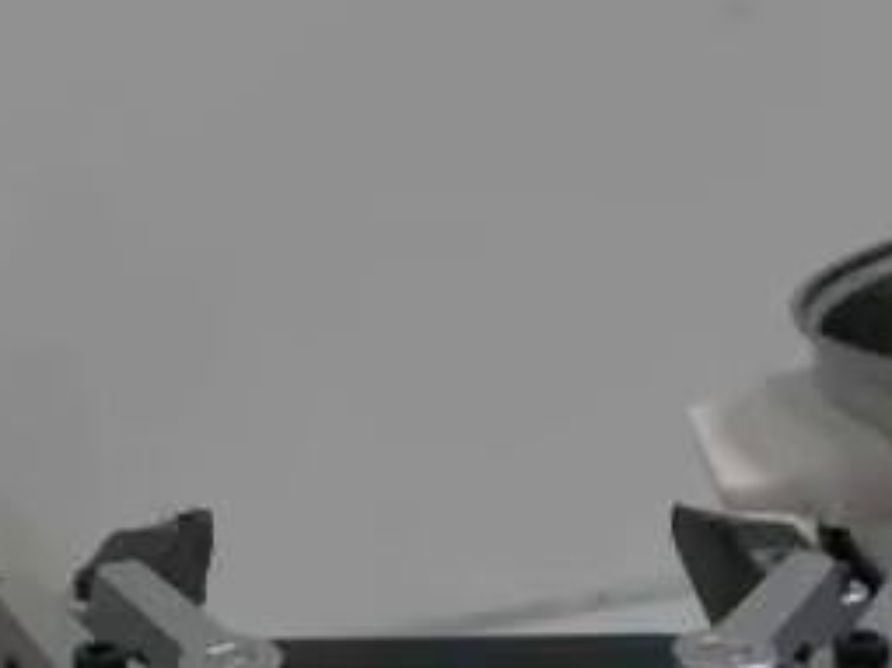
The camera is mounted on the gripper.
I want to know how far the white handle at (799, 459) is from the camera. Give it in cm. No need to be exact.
Looks like 30 cm.

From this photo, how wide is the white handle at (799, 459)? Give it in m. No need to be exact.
About 0.04 m across.

